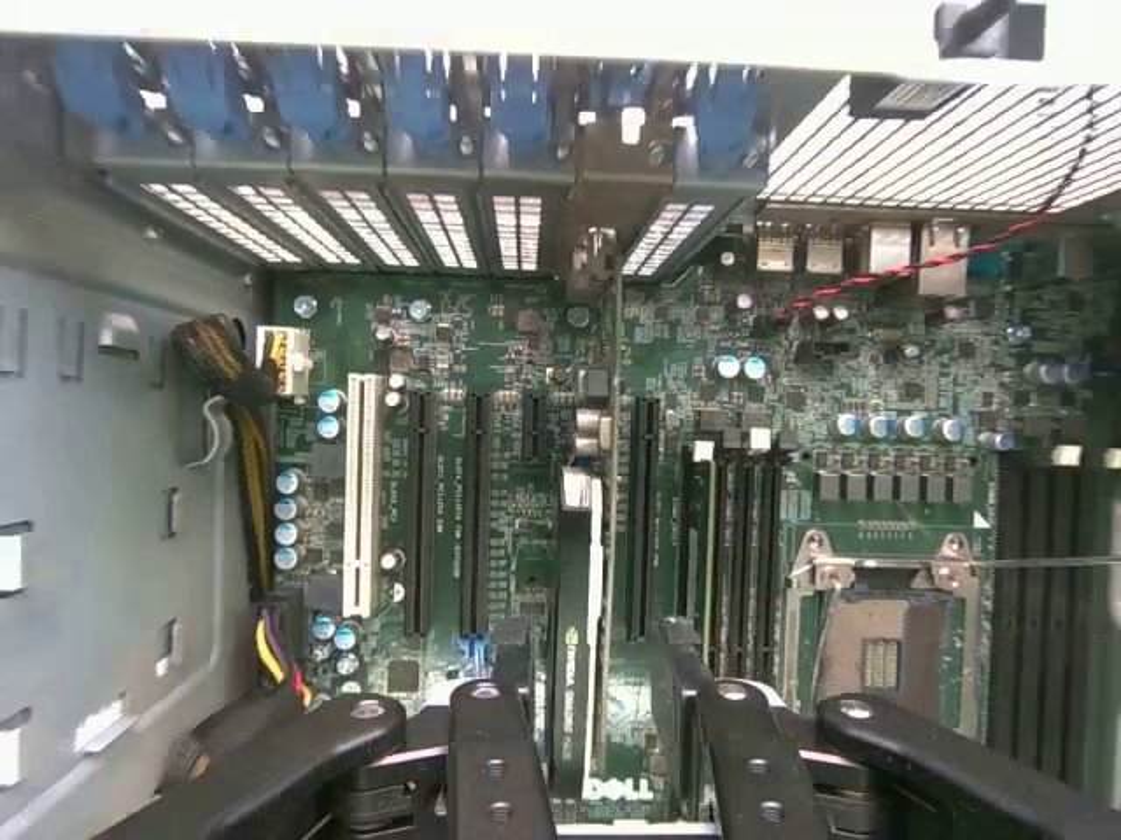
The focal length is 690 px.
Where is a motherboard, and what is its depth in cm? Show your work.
Location: (528, 476)
Edges: (275, 536), (994, 536)
Size in the image = 994 - 275 = 719 px
Real size ~ 27.0 cm
Distance = focal length * real size / size in the image = 690 * 27.0 / 719 = 25.9 cm
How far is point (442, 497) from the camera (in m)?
0.253
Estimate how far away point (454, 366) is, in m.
0.254
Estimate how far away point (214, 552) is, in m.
0.223
